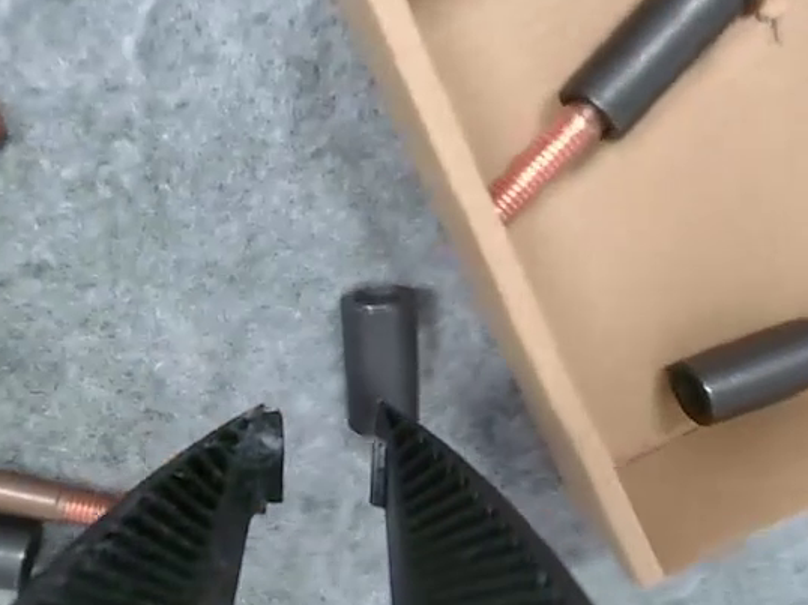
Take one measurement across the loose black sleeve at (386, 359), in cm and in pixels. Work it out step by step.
Real size ≈ 1.8 cm
Endpoints: (344, 361), (417, 359)
Size in the image = sqrt((417 - 344)^2 + (361 - 359)^2) = 73 px
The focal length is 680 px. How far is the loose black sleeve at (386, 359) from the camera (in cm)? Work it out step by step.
Depth = focal length * real size / size in the image = 680 * 1.8 / 73 = 16.8 cm
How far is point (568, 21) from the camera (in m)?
0.156
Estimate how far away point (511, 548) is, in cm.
9.4
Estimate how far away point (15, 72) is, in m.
0.148
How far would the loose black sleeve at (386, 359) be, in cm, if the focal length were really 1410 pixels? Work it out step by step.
Depth = focal length * real size / size in the image = 1410 * 1.8 / 73 = 34.8 cm
